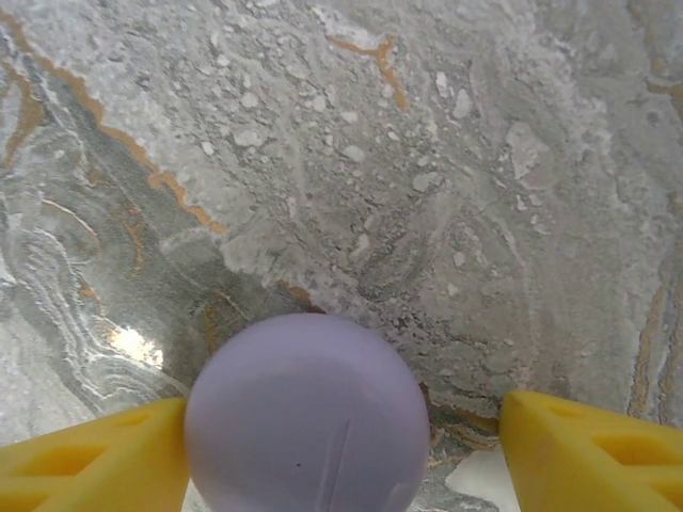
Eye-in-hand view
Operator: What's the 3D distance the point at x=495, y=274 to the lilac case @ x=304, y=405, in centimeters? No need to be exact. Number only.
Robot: 5
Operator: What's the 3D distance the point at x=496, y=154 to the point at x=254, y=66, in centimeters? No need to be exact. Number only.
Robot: 5
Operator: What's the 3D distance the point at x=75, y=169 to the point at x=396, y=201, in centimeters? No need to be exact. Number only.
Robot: 7
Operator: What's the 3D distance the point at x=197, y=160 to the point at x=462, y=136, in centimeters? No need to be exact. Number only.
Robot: 6
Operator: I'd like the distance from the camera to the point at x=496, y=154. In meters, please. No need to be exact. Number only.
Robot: 0.09
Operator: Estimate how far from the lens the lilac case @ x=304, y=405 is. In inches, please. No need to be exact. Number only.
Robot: 3
